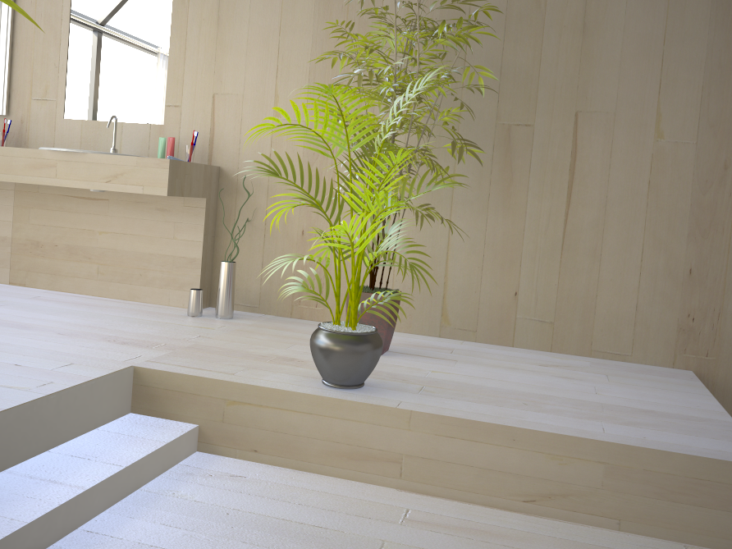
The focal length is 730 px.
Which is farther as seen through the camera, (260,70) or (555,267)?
(260,70)

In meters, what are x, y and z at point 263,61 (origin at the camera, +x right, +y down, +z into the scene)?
(-0.54, -1.14, 3.82)

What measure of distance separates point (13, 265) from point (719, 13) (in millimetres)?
3905

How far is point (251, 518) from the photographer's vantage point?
6.85 feet

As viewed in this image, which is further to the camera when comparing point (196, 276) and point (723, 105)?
point (196, 276)

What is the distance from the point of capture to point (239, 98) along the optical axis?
3874 millimetres

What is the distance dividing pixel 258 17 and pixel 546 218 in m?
1.84

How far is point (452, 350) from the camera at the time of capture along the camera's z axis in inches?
133

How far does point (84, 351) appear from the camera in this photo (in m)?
2.76

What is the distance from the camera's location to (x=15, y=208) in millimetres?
4132

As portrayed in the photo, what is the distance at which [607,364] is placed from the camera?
337 cm

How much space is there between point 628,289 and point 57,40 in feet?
11.2

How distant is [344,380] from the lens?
2.50 m

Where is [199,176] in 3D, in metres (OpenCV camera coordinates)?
(-0.86, -0.50, 3.72)

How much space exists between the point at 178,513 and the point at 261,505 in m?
0.24

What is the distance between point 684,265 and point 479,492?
1.70 meters

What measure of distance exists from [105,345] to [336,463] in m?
1.09

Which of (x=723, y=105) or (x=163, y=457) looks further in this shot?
(x=723, y=105)

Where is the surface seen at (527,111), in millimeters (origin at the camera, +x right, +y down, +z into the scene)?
(783, -793, 3495)

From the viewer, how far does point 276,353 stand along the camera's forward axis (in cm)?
301

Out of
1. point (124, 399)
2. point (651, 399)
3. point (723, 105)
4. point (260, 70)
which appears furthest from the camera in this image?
point (260, 70)

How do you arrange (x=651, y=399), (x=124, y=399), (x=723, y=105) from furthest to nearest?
(x=723, y=105)
(x=651, y=399)
(x=124, y=399)

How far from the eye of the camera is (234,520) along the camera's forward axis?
206 centimetres
